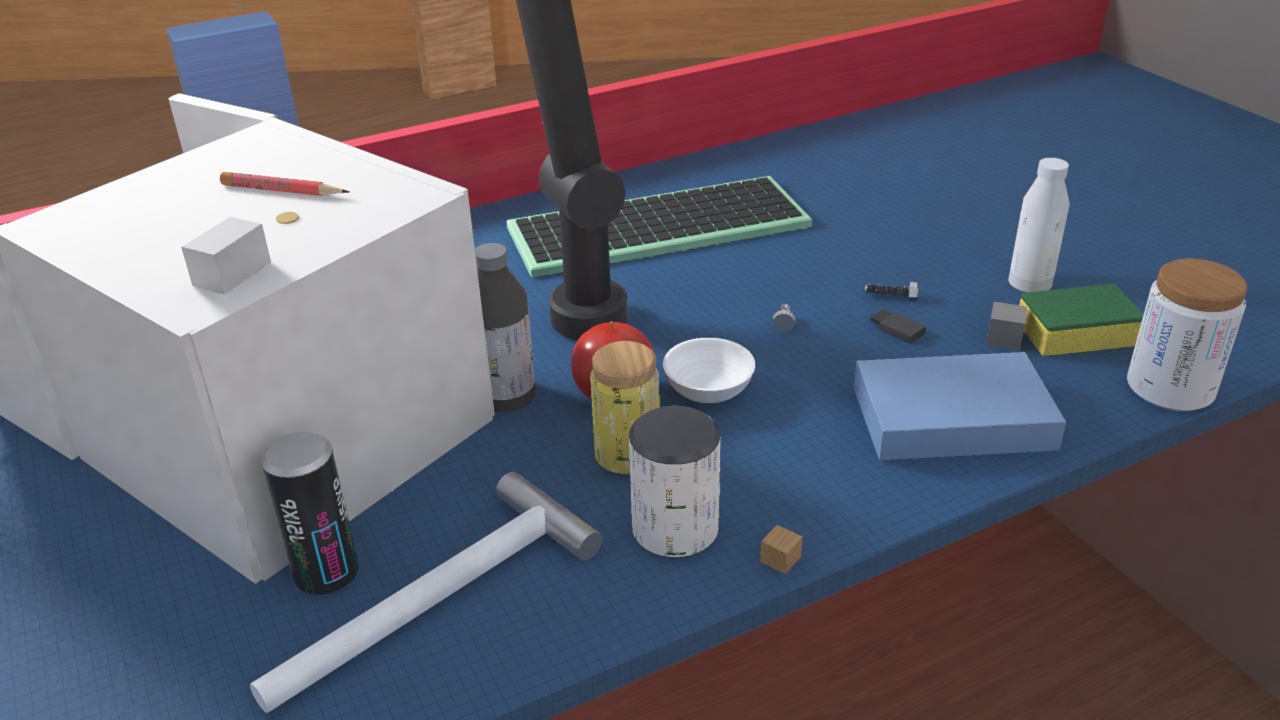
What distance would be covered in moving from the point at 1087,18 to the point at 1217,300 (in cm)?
98.1

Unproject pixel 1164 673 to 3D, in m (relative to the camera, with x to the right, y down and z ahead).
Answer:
(0.919, 0.549, 2.006)

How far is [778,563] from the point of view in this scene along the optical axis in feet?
3.082

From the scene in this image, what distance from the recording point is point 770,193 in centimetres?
146.9

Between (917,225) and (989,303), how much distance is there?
18.9 centimetres

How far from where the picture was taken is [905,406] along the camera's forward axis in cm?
106.6

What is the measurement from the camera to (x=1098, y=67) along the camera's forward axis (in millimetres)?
1845

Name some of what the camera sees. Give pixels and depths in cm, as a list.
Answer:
- can [311, 512]: 88.0 cm
- bolt [895, 290]: 127.8 cm

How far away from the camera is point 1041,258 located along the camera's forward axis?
1264mm

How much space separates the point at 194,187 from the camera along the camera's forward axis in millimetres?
1003

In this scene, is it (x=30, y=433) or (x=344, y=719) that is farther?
(x=30, y=433)

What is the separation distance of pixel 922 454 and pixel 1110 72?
1.065 meters

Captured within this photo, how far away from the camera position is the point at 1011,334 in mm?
1189

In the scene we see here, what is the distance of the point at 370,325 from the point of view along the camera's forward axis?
945mm

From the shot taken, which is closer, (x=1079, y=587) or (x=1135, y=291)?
(x=1135, y=291)

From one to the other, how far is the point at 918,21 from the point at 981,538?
3.540 ft

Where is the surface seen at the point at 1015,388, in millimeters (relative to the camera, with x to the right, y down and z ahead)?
(356, 27, 1085)

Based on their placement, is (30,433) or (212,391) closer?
(212,391)
